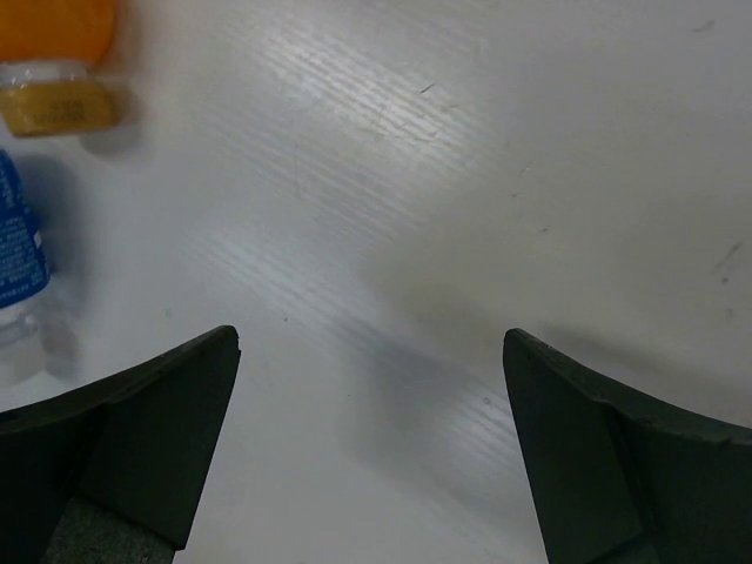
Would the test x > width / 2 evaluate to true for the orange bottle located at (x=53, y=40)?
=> no
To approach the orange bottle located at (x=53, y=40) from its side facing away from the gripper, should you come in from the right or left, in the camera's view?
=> left
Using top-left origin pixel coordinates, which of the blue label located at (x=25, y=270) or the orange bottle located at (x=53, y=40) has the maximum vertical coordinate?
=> the blue label
